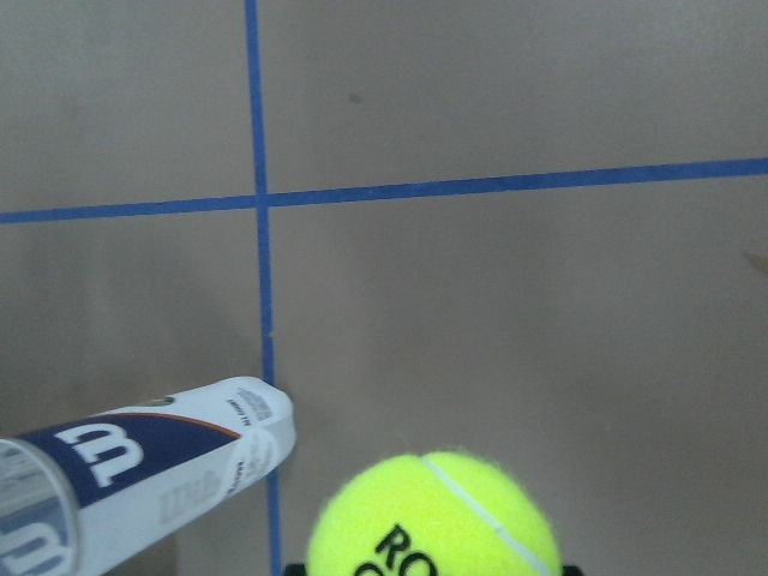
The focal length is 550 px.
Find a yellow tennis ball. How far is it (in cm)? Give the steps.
Position in the image: (438, 513)
Edges: (322, 514), (540, 514)
Span in the image = 540 - 322 = 218 px
True span ≈ 5.4 cm
Depth = focal length · true span / span in the image = 550 · 5.4 / 218 = 13.6 cm
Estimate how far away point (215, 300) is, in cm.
44.3
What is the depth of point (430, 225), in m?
0.390
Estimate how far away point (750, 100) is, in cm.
33.1
